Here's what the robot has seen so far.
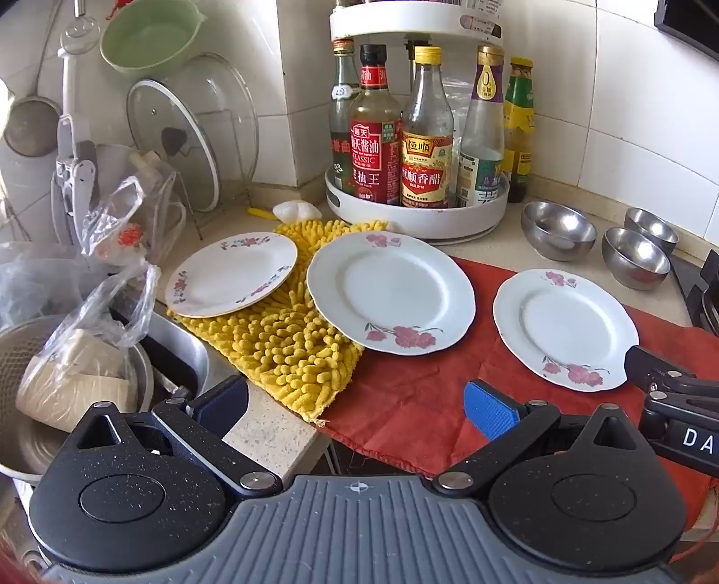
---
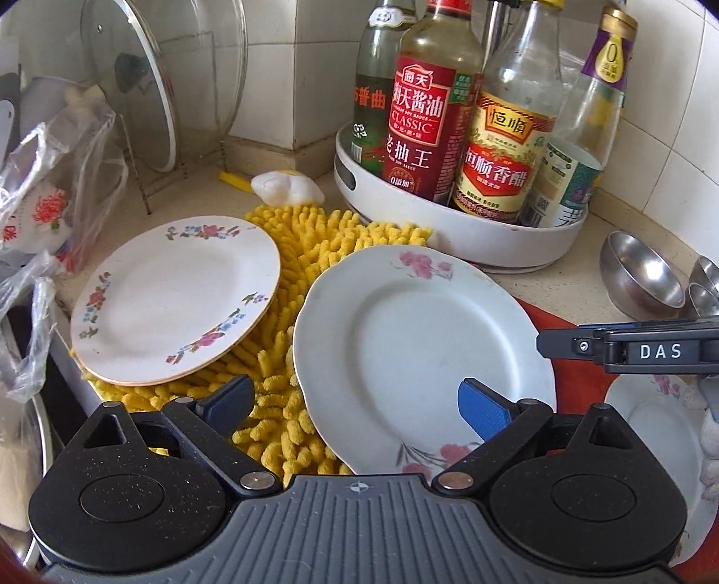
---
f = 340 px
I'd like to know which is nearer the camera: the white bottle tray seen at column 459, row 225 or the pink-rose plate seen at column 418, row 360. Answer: the pink-rose plate
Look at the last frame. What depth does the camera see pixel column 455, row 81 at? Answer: roughly 18.5 centimetres
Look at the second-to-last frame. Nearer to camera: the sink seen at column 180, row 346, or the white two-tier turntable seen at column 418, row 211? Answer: the sink
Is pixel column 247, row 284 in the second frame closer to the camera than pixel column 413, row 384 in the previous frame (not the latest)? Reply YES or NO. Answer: YES
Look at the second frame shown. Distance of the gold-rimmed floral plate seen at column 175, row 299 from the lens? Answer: roughly 21.7 centimetres
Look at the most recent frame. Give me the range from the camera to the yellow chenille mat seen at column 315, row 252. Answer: roughly 26.2 centimetres
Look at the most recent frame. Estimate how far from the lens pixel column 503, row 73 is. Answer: roughly 17.6 centimetres
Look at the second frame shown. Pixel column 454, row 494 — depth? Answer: roughly 5.7 centimetres
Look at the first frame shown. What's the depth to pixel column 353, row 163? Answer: roughly 40.9 centimetres
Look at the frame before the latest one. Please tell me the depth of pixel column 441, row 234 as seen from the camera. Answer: roughly 42.4 centimetres
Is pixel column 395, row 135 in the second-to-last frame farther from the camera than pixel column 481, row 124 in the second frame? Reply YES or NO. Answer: YES
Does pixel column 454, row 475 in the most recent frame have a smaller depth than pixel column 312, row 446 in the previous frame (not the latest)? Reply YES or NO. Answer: YES
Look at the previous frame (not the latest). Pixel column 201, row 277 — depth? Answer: roughly 39.1 centimetres
